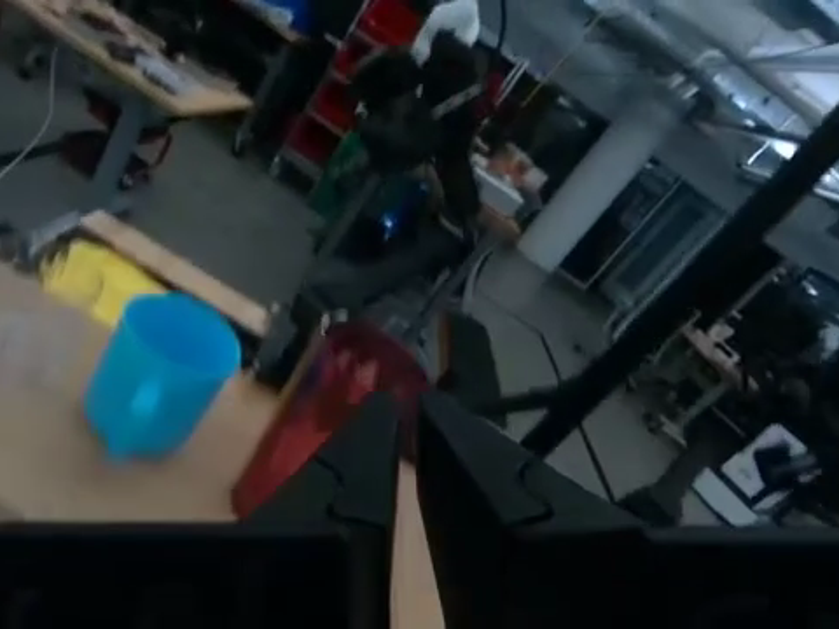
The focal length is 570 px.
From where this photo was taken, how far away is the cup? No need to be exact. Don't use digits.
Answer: forty-two centimetres
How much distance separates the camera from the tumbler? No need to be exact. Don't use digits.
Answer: thirty-seven centimetres
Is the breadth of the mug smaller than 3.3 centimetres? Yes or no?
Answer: no
